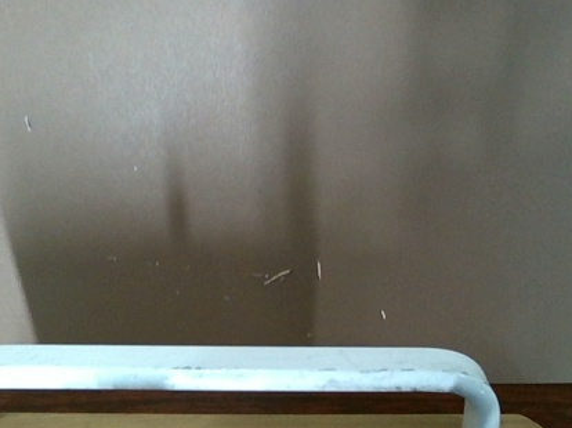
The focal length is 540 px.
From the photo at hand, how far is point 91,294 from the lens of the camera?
0.312 meters

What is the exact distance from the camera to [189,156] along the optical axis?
28.0 centimetres

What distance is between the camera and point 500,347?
1.018 feet

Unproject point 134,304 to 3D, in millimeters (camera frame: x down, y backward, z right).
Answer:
(53, -312, -88)

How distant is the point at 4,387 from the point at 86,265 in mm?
151

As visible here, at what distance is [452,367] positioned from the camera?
15.4 centimetres

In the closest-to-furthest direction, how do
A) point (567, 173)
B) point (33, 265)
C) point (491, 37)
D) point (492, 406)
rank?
point (492, 406)
point (491, 37)
point (567, 173)
point (33, 265)

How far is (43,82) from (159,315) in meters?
0.138

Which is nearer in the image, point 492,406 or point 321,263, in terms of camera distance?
point 492,406

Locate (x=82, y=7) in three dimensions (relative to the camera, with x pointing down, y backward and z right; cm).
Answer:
(-9.5, -25.7, -9.4)

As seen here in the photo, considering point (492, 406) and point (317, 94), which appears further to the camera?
point (317, 94)

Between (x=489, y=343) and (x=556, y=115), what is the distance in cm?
13.6

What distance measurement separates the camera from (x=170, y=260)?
0.989ft

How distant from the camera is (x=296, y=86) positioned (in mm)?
264

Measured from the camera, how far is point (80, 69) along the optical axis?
26.7 cm

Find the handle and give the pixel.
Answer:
(214, 370)

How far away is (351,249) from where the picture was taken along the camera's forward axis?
0.962 feet
